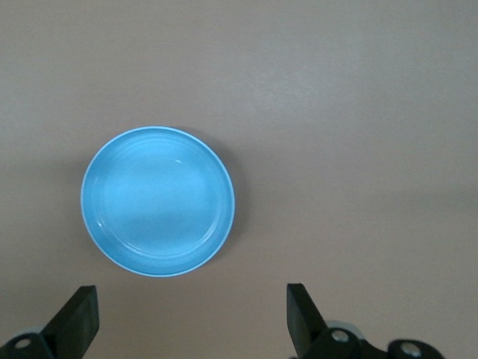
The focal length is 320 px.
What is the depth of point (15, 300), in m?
0.465
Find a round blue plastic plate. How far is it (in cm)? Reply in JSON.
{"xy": [158, 195], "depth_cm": 42.7}
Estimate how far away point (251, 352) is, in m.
0.464
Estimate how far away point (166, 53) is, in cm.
40.4
